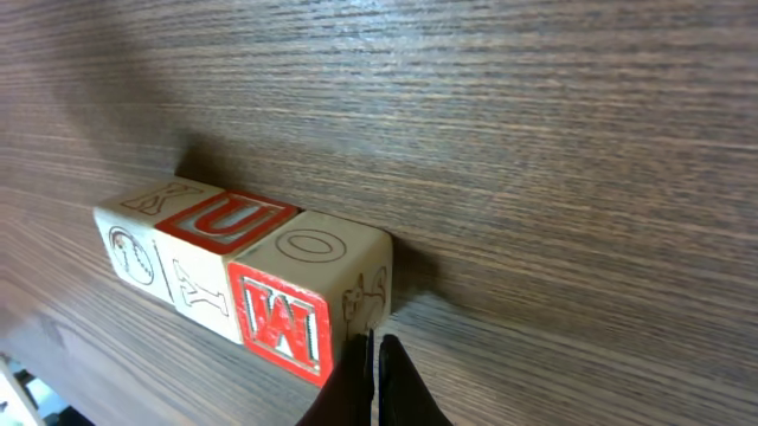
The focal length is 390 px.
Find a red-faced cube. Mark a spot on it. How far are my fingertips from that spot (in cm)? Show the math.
Where the fingertips would meet: pixel (374, 353), depth ≈ 9.5 cm
Red-faced cube: pixel (312, 276), depth ≈ 8.6 cm
Forward = object depth − fingertip depth = 8.6 − 9.5 = -0.9 cm
Right of the fingertips ≈ -1.4 cm
Down from the fingertips ≈ -2.0 cm
Distance = √(forward² + right² + down²) = √((-0.9)² + (-1.4)² + (-2.0)²) = 2.6 cm
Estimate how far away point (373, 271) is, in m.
0.097
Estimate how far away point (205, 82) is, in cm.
11.3
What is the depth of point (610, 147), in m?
0.069
